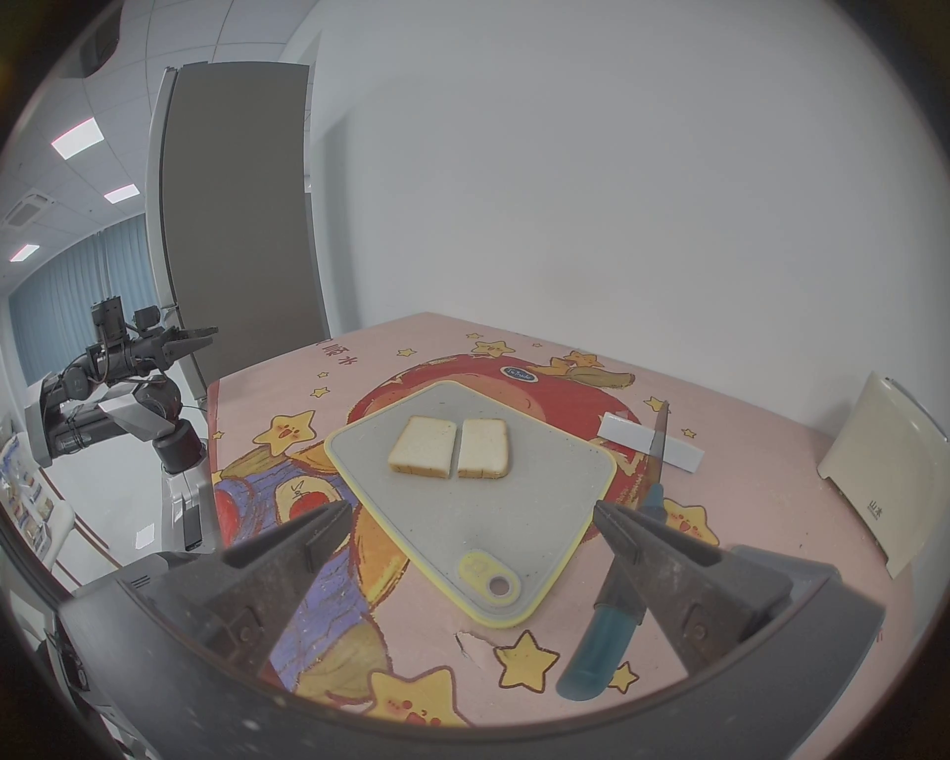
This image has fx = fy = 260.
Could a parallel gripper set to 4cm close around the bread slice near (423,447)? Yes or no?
No.
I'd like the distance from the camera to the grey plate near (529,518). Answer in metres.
~0.18m.
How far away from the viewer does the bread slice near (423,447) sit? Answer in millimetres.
~242mm.
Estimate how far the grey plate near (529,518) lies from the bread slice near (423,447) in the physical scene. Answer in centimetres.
~12cm.
